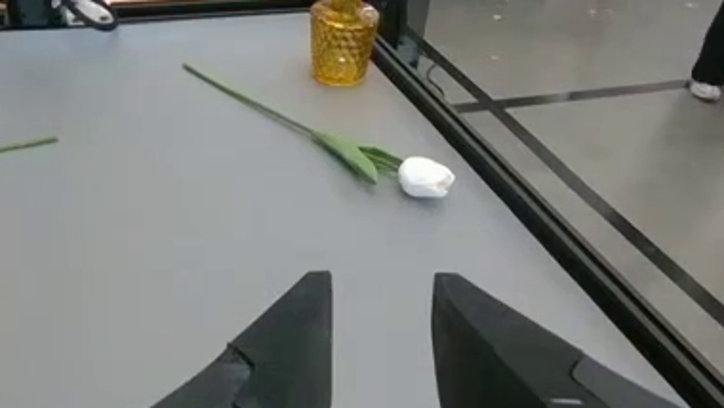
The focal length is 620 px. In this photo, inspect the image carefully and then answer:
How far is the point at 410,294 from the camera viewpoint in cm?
42.7

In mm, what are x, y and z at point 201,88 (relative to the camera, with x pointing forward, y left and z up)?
(617, 166, 118)

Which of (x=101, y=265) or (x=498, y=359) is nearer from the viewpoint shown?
(x=498, y=359)

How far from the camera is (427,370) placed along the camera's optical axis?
379mm

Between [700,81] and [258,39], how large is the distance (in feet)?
8.621

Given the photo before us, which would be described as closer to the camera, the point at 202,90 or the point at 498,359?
the point at 498,359

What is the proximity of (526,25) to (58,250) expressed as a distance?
3138 millimetres

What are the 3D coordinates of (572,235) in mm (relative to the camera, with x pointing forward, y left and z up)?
(477, -160, -24)

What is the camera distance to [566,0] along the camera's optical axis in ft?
11.716

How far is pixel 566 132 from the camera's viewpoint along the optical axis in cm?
237.8

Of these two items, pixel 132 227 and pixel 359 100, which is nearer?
pixel 132 227

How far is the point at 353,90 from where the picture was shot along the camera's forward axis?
650 mm

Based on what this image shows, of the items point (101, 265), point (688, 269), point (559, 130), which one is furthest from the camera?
point (559, 130)

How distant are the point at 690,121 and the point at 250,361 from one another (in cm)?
286.8

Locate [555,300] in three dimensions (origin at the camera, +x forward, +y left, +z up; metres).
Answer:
(0.440, -0.135, -0.067)

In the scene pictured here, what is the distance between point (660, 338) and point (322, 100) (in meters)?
0.374

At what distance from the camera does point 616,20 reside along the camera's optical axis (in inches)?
135.17

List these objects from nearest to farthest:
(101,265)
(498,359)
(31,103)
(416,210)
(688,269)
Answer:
(498,359), (101,265), (416,210), (31,103), (688,269)

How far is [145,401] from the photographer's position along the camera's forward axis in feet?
1.103

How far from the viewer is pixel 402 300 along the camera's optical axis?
42.3 cm

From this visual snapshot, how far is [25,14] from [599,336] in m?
0.655

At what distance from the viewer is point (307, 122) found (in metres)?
0.588

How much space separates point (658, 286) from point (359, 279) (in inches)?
61.33
